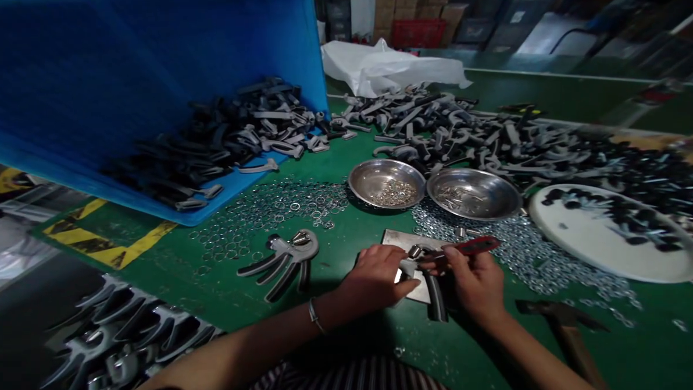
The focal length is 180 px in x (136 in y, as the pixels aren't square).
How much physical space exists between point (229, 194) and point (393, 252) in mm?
442

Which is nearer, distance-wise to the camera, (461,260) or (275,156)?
(461,260)

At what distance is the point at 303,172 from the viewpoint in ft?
1.75

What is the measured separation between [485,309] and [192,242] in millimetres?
551

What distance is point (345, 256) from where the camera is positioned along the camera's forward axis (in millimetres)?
366

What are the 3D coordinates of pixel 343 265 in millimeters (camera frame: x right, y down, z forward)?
(-6, 187, 355)

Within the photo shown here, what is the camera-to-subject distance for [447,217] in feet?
1.35

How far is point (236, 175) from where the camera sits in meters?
0.51

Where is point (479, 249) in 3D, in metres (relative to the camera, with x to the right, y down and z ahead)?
(0.182, 0.100, 0.243)

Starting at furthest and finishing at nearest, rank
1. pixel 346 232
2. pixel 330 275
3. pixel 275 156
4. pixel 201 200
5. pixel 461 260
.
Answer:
pixel 275 156, pixel 201 200, pixel 346 232, pixel 330 275, pixel 461 260

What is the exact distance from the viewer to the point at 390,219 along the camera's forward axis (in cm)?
41.8

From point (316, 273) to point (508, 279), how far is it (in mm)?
363

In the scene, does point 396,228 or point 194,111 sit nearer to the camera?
point 396,228

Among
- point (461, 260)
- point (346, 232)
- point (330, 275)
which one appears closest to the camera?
point (461, 260)

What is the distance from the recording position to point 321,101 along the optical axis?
1.926 feet

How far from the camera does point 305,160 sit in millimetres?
573

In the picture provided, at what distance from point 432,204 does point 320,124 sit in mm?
513

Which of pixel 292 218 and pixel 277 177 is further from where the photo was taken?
pixel 277 177

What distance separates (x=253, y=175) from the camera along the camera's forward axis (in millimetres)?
518

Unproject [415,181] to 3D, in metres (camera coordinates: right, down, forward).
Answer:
(0.174, -0.045, 0.458)

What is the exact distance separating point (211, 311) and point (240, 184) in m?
0.36

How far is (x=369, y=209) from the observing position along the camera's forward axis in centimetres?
43.5

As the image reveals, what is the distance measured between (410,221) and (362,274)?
0.663 feet
